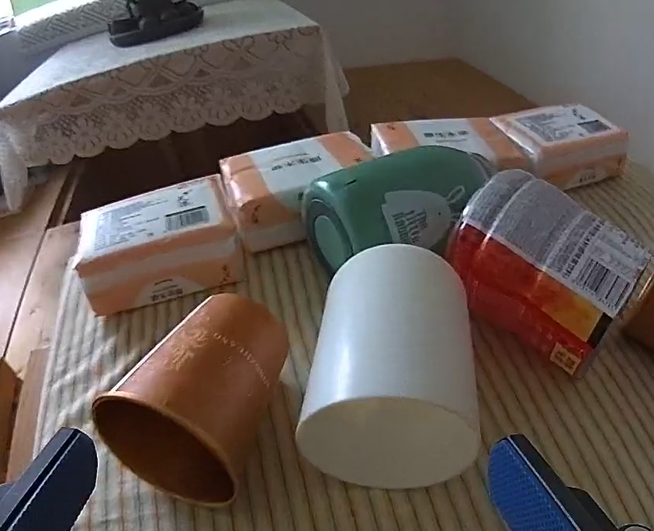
Which one is farther, camera-wise: the plain brown cup at <198, 391> or the green canister at <384, 213>? Tell me briefly. The green canister is further away.
Has the red label at <547, 267> got more than 9.6 cm of space between it and the camera? Return a boolean. True
distance from camera to the white cup at <392, 368>? I need it in centimetres. Tell me briefly. 16.8 cm, roughly.
What's the range from the camera to the point at <62, 310>? I need it in centimetres. Tell me briefly. About 30.9 cm.
Please report the distance between the lens and the point at <558, 162>. I need it in centimetres. Tell me briefly. The camera is 35.9 cm from the point at <558, 162>.
Please compare the point at <88, 474> and the point at <308, 46> and say which is nearer to the camera. Tell me briefly. Closer: the point at <88, 474>
